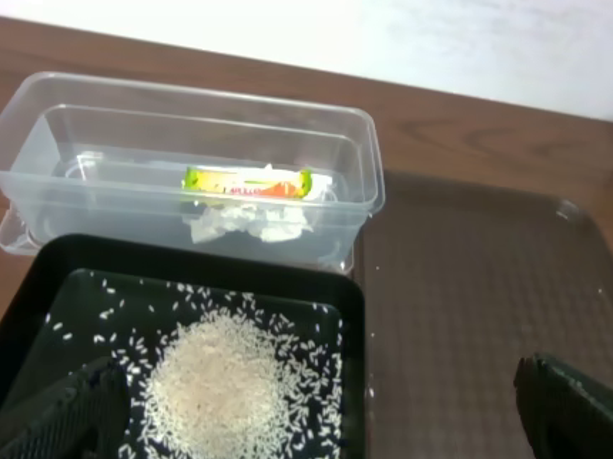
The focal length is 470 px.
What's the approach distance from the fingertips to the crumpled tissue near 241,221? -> About 11.1 inches
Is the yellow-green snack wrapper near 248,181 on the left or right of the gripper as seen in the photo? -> Left
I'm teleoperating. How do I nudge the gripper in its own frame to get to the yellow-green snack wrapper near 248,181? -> Left 2.8 inches, down 4.1 inches, forward 14.4 inches
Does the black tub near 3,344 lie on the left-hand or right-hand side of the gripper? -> Left
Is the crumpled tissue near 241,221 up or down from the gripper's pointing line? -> Down
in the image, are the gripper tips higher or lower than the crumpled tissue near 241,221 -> Lower
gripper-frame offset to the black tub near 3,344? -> Left 9.0 inches, down 6.2 inches, forward 7.3 inches
